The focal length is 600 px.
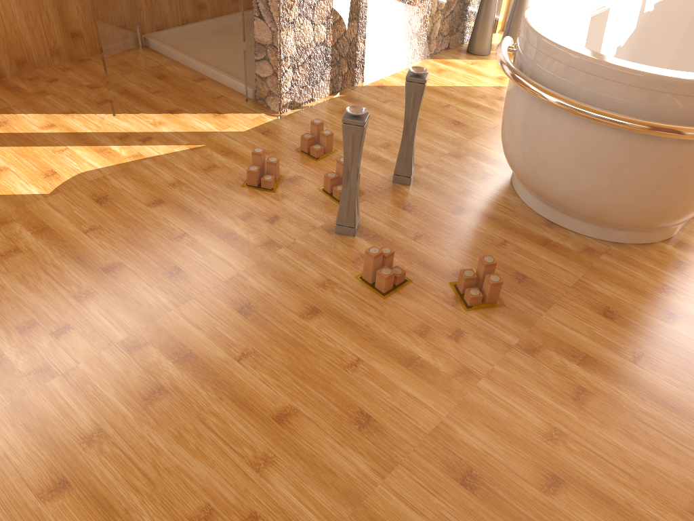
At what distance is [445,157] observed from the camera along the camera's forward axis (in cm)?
272

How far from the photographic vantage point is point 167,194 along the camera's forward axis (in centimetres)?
235

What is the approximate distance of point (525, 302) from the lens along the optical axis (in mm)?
1985

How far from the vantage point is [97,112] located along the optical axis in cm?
284

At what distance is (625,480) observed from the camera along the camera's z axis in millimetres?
1495

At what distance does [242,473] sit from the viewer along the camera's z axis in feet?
4.74

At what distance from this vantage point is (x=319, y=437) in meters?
1.54

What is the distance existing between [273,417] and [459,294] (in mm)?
762

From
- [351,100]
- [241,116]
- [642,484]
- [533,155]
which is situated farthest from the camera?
[351,100]

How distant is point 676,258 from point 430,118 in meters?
1.33

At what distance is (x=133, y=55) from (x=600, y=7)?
2.34 metres

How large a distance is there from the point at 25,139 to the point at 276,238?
4.26 ft

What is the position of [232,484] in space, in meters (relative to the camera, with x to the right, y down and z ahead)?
(-0.27, 0.53, 1.42)

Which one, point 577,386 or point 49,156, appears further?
point 49,156

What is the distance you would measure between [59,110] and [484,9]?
2448 millimetres

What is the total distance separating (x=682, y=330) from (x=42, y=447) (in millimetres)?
1893

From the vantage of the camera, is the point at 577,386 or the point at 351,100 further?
the point at 351,100

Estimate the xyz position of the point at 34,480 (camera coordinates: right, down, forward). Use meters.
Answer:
(-0.73, 0.51, 1.40)

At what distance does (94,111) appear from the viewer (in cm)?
285

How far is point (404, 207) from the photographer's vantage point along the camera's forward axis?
2382 mm

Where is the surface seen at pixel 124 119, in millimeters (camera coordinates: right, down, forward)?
(-1039, -656, 2804)

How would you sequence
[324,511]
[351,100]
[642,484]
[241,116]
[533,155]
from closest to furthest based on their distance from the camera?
[324,511]
[642,484]
[533,155]
[241,116]
[351,100]

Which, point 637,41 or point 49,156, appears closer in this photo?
point 49,156
